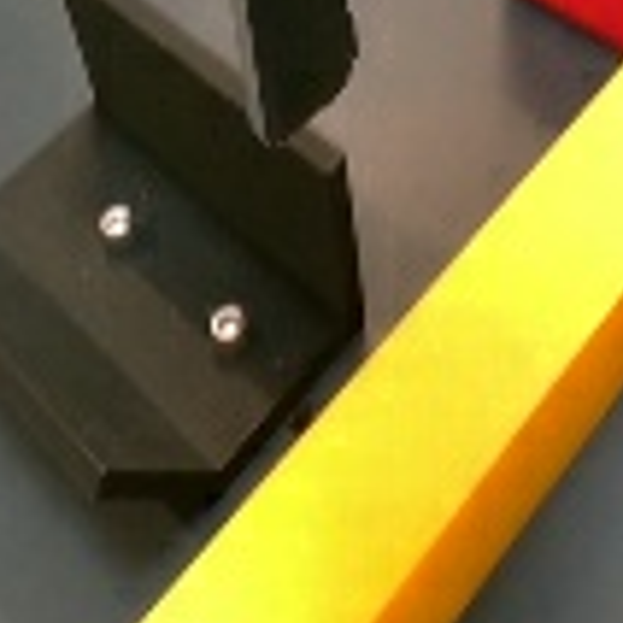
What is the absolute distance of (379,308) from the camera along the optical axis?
27.3 centimetres

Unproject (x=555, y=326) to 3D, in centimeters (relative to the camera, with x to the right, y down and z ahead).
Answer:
(5.8, 0.3, 21.4)

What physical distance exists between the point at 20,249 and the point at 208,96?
0.256ft

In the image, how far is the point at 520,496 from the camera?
218mm

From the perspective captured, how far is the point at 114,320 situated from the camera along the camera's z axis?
277mm

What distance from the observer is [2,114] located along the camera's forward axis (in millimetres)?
344

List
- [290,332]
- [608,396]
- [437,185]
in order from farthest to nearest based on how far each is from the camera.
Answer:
[437,185], [290,332], [608,396]

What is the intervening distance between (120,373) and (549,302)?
12.0 centimetres

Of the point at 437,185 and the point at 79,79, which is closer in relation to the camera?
the point at 437,185

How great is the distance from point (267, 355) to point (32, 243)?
8.6cm

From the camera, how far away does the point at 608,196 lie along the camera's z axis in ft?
0.76

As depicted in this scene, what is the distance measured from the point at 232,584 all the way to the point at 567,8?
20.6 centimetres

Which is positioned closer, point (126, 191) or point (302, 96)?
point (302, 96)

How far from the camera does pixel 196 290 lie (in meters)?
0.28

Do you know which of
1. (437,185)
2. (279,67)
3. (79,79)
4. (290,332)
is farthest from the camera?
(79,79)

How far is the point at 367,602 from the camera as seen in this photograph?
0.609 feet

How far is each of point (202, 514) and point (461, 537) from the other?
78 mm

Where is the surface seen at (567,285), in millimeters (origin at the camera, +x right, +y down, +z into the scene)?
(62, -5, 219)

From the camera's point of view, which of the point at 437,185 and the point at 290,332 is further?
the point at 437,185

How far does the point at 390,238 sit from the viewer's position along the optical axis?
28.7 cm

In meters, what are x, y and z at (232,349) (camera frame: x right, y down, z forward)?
(-0.021, 0.008, 0.261)

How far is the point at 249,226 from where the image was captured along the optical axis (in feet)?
0.92

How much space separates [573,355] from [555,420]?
0.01 meters
